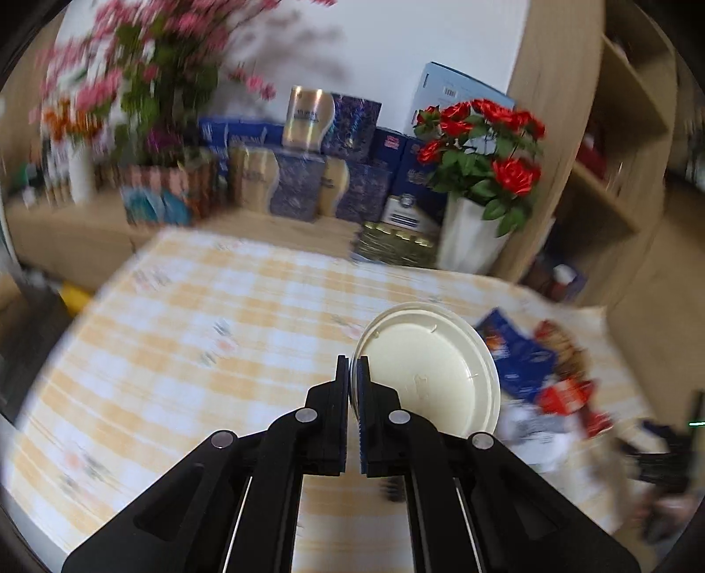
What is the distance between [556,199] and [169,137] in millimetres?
998

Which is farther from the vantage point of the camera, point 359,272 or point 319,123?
point 319,123

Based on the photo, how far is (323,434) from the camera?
7.3 cm

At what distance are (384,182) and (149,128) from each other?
0.707 m

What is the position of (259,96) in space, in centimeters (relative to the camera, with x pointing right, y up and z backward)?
(-27.2, 58.9, -62.5)

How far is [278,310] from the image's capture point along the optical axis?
13.80 inches

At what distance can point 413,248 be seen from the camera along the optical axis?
0.676 metres

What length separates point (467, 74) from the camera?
0.558m

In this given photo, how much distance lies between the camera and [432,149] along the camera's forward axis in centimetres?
49.4

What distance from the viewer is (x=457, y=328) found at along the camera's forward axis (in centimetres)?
15.8

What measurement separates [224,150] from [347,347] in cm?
63.6

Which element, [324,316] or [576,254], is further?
[576,254]

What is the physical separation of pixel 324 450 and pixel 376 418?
19 mm

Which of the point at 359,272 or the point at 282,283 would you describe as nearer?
the point at 282,283

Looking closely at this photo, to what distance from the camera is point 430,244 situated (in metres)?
0.714

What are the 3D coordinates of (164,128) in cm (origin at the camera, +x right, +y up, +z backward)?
(-54.5, 48.2, -54.4)

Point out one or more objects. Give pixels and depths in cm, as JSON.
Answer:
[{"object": "round cream plastic lid", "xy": [434, 381], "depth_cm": 15.2}]

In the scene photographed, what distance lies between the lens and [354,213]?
0.700 meters
